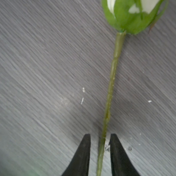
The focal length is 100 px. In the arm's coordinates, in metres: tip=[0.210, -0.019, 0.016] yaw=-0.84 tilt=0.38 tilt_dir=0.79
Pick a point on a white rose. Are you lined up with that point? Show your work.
White rose: at (112, 76)
Where the gripper would land: (98, 131)
Gap right in the image ~ 0.015 m
Gap up in the image ~ 0.057 m
Image right, in the arm's axes = (cos(yaw), sin(yaw)) = (cos(-0.84), sin(-0.84)) = (0.667, -0.745)
Image up, in the arm's axes = (-sin(yaw), cos(yaw)) = (0.745, 0.667)
Move = gap right * image right + gap up * image up = 0.015 * (0.667, -0.745) + 0.057 * (0.745, 0.667) = (0.052, 0.027) m
Target = tip + move = (0.210, -0.019) + (0.052, 0.027) = (0.262, 0.008) m
Distance to move = sqrt(0.052**2 + 0.027**2) = 0.059 m
Lined up (within 0.02 m)? 0.059 >= 0.02, so no
